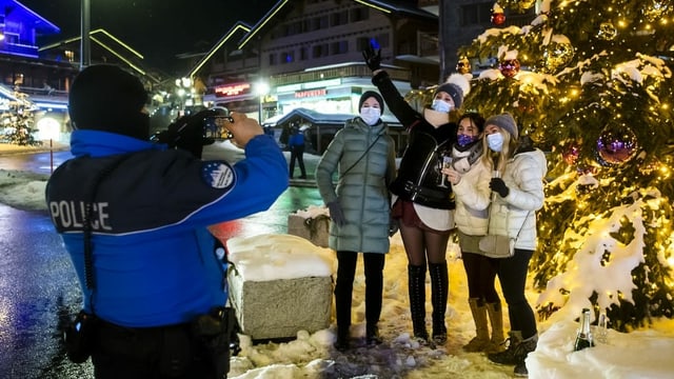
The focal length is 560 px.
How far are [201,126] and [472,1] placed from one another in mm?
36117

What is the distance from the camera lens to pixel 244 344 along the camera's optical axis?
4.62 metres

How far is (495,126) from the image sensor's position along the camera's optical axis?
4285 millimetres

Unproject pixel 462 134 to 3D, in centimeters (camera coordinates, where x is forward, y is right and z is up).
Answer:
(450, 101, 44)

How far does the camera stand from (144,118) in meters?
2.14

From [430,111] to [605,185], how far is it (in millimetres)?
1919

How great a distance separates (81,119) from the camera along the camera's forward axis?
2.06 metres

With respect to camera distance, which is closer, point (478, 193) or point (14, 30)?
point (478, 193)

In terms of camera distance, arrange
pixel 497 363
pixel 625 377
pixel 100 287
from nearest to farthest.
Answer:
pixel 100 287, pixel 625 377, pixel 497 363

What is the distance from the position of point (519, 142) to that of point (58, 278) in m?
6.15

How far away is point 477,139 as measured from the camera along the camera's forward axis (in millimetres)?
4516

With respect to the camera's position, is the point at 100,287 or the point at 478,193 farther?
the point at 478,193

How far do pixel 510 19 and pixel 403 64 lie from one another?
11.2 metres

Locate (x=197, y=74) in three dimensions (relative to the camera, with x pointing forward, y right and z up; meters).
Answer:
(57.44, -14.27, 11.79)

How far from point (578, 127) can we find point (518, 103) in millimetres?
837

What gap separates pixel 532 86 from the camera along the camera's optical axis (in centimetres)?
513

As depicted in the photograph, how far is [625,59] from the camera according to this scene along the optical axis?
17.1ft

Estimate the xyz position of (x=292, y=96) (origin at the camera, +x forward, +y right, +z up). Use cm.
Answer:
(4506, -359, 748)

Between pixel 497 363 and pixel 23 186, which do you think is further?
pixel 23 186

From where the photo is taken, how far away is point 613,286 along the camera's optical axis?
4566 mm

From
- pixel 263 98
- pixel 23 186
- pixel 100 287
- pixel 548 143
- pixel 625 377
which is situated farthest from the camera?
pixel 263 98

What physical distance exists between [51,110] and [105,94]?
61.1 metres

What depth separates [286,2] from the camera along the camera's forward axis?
149 ft
